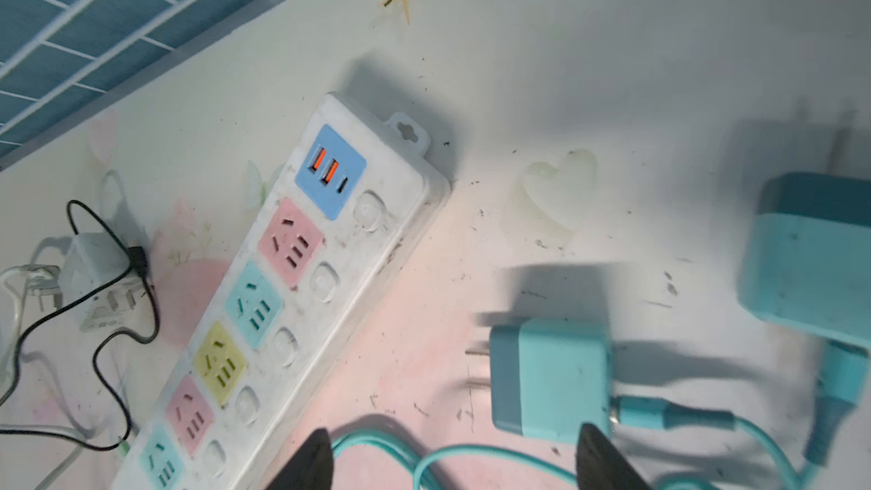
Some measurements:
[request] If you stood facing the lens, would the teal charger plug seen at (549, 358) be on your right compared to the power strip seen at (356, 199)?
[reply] No
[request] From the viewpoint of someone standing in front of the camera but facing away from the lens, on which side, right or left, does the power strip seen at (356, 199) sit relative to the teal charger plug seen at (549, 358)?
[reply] Left
